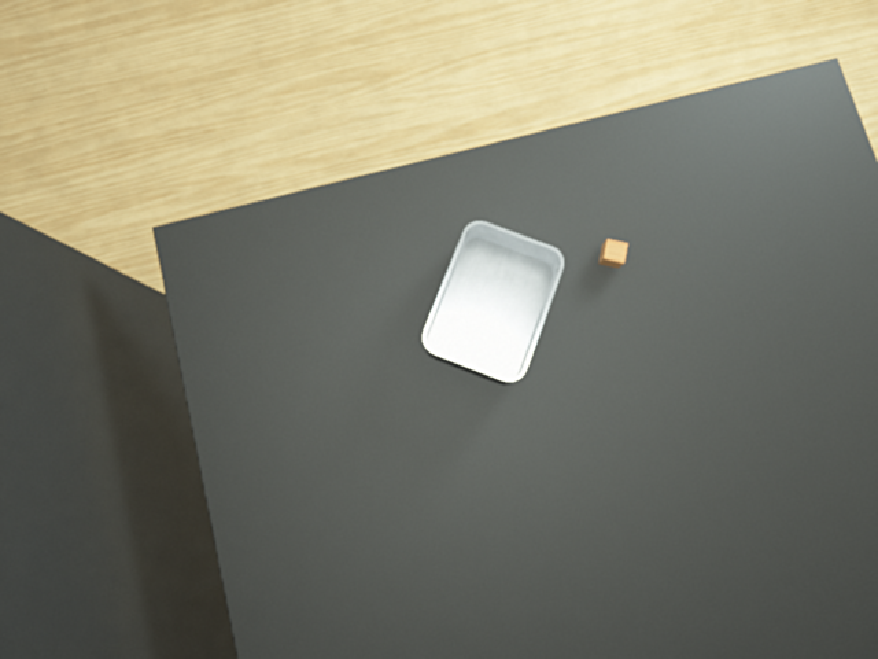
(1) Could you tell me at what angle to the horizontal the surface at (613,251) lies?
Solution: roughly 1 deg
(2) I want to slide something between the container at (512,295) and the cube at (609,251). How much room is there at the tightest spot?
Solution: roughly 56 mm
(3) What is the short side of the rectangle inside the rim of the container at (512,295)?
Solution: roughly 119 mm
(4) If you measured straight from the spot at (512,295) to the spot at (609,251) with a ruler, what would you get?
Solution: roughly 131 mm
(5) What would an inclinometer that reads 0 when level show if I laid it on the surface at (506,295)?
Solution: roughly 0 deg
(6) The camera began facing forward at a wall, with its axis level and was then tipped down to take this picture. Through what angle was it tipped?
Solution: roughly 81 deg
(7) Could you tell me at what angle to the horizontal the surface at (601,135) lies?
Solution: roughly 0 deg
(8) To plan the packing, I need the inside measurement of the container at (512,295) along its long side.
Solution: roughly 162 mm
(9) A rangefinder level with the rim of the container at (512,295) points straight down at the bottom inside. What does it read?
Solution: roughly 55 mm
